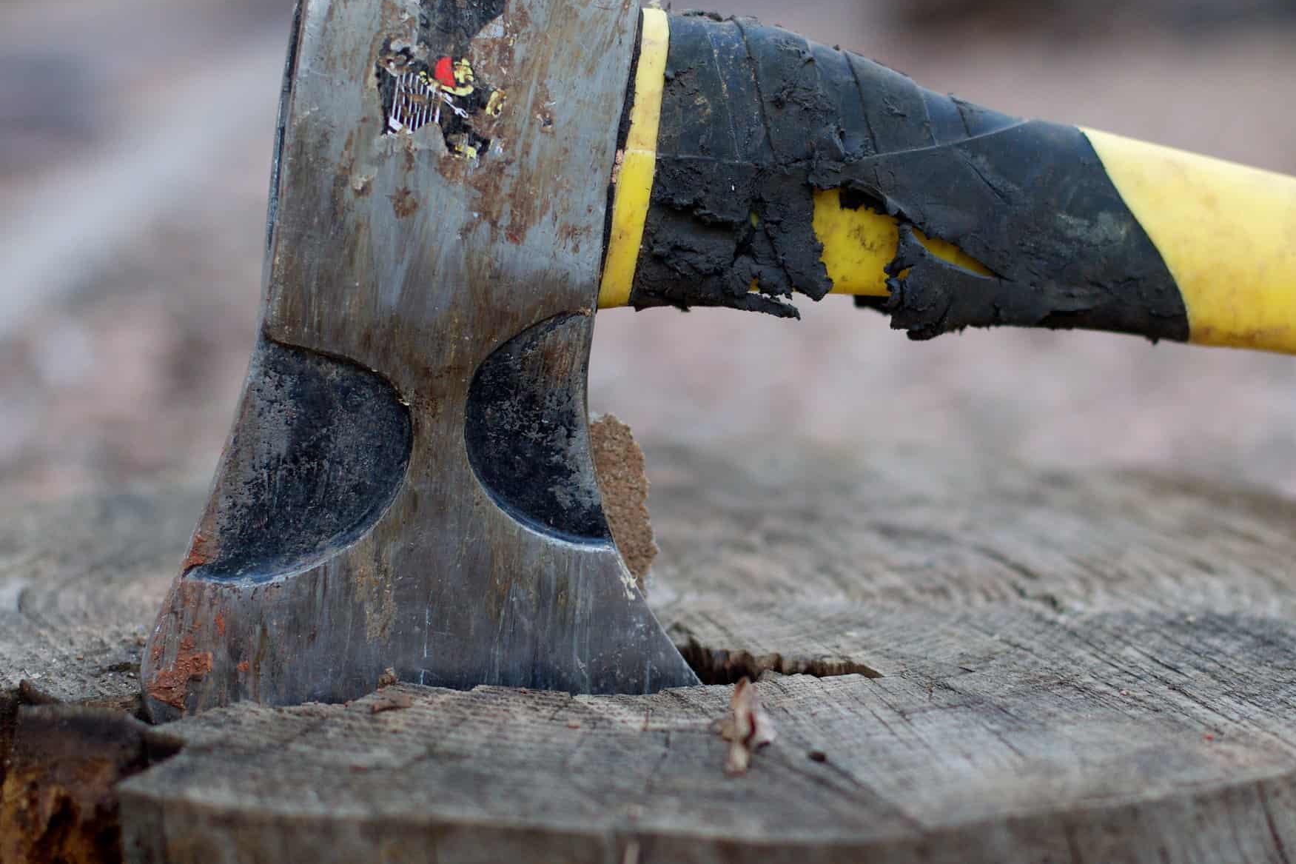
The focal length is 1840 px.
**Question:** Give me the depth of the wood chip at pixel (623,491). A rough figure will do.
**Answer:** 38 centimeters or so.

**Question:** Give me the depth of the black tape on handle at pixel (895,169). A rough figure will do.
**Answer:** 36 centimeters or so.

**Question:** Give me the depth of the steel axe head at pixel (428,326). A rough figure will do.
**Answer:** 34 centimeters or so.

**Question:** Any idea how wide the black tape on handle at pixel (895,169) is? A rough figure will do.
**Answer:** Something like 4 centimeters.

